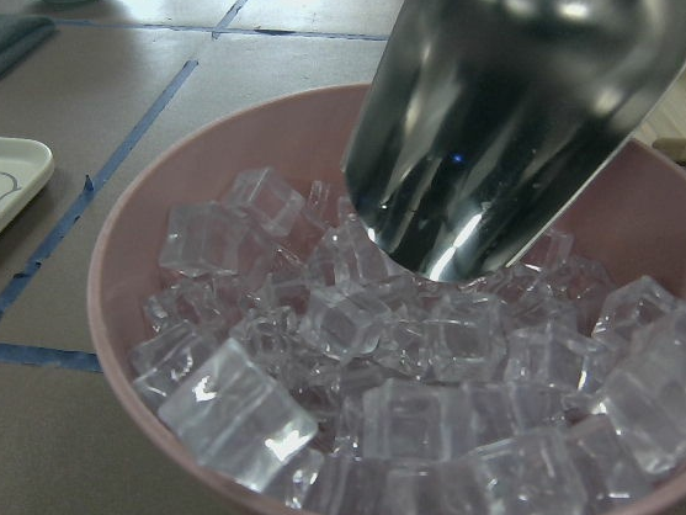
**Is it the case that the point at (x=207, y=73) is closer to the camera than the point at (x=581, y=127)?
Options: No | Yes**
No

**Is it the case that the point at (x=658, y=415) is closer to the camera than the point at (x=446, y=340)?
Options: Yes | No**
Yes

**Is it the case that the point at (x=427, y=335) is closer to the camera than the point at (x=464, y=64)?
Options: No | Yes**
No

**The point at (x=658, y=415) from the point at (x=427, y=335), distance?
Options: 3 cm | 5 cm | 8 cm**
8 cm

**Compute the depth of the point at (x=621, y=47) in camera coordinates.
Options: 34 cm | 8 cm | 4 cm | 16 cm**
16 cm

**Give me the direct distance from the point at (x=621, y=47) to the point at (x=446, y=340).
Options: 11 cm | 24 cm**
11 cm

